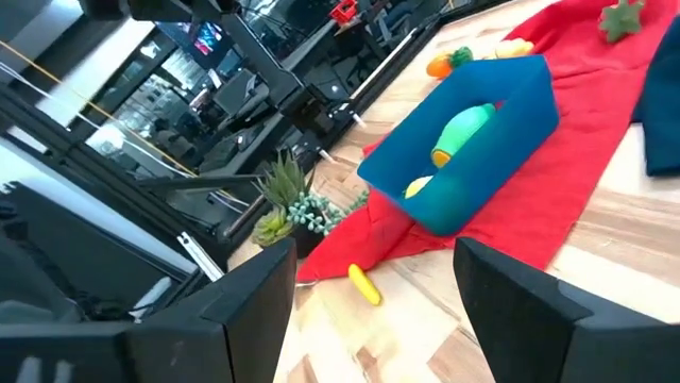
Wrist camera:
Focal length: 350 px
What's the fingertip-to-target distance if the target is the navy cloth at (x=657, y=111) (centimeters)? Digits only. Answer: 28.1
